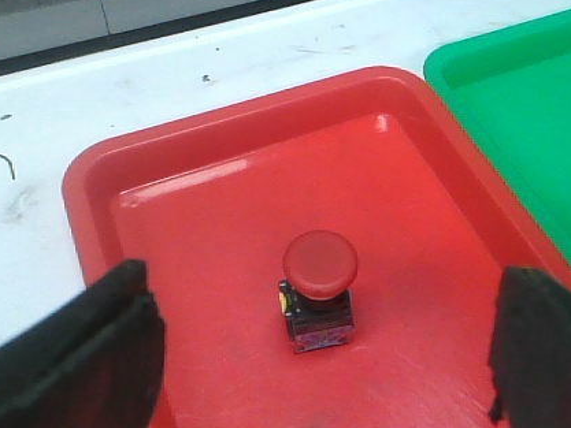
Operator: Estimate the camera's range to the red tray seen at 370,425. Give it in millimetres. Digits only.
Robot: 361
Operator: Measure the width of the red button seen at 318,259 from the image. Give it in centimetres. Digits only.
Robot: 3.5
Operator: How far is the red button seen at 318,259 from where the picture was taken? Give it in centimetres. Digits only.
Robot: 33.9
